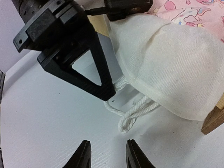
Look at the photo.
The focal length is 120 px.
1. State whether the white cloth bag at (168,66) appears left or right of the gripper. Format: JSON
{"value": "right"}
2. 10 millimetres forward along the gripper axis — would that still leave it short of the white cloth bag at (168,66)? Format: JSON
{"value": true}
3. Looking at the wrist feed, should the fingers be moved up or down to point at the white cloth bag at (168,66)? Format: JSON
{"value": "up"}
